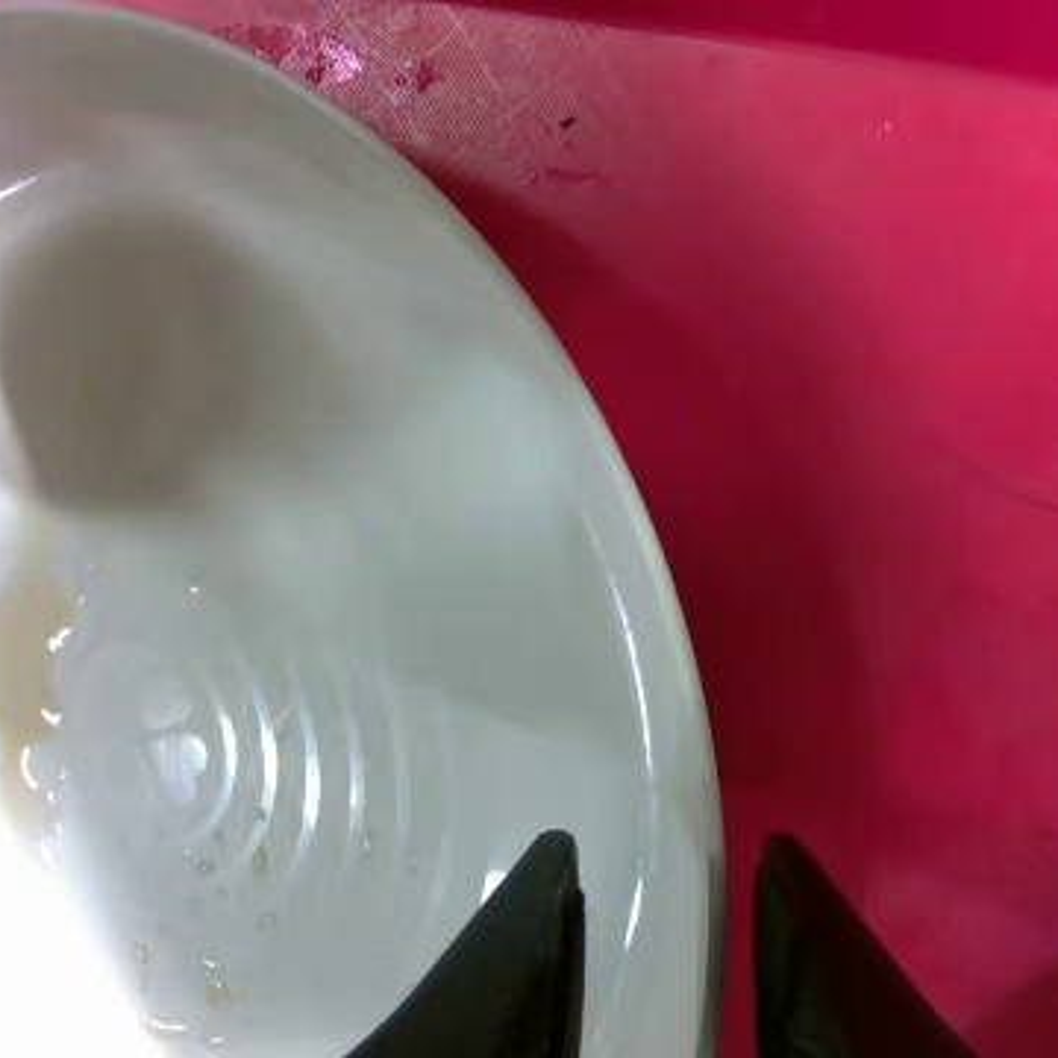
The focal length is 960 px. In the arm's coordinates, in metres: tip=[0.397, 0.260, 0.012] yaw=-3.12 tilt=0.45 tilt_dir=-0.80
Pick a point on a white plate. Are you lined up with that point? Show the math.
White plate: at (210, 645)
Where the gripper would land: (703, 823)
Error right in the image: about -0.072 m
Error up in the image: about 0.014 m
Image right, in the arm's axes = (cos(yaw), sin(yaw)) = (cos(-3.12), sin(-3.12)) = (-1.000, -0.022)
Image up, in the arm's axes = (-sin(yaw), cos(yaw)) = (0.022, -1.000)
Move = error right * image right + error up * image up = -0.072 * (-1.000, -0.022) + 0.014 * (0.022, -1.000) = (0.072, -0.012) m
Target = tip + move = (0.397, 0.260) + (0.072, -0.012) = (0.469, 0.248) m
Length of the move = sqrt(0.072^2 + (-0.012)^2) = 0.073 m
Lined up (within 0.02 m)? 0.073 >= 0.02, so no
